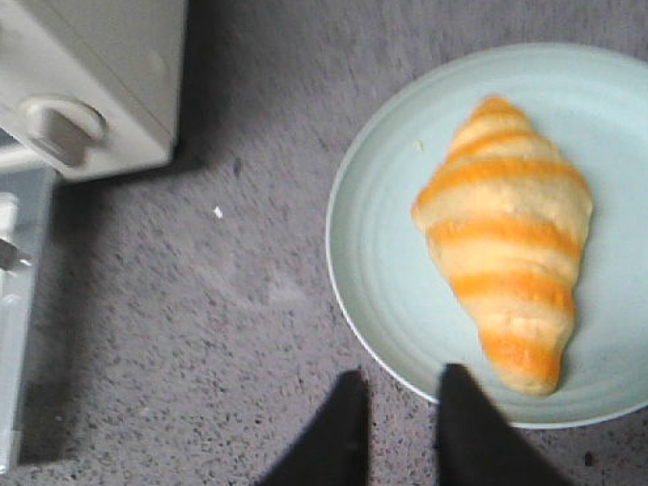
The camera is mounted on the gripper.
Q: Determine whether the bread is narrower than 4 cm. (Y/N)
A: N.
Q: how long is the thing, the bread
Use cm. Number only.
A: 11.4
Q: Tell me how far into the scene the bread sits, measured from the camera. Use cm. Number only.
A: 28.2
